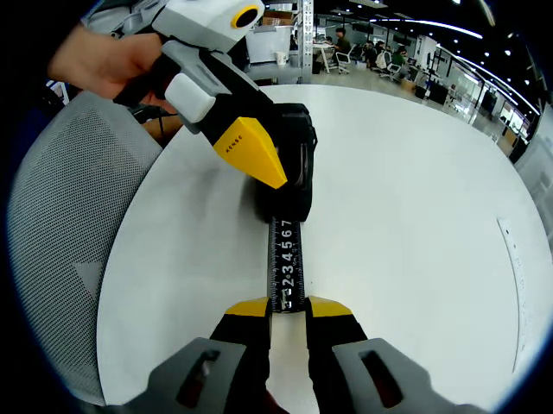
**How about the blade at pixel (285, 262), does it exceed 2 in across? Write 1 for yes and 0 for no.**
0

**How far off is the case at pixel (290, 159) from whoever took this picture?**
About 4.8 in

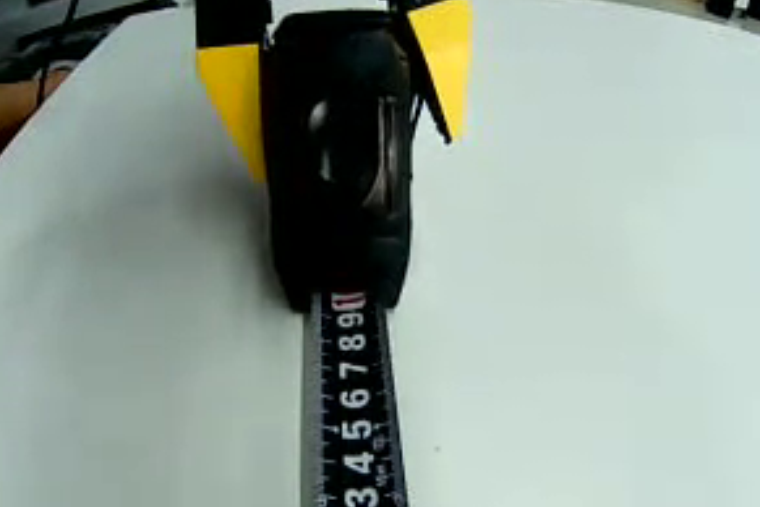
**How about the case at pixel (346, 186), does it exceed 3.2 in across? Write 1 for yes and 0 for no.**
0

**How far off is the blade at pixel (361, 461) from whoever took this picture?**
About 5.3 in

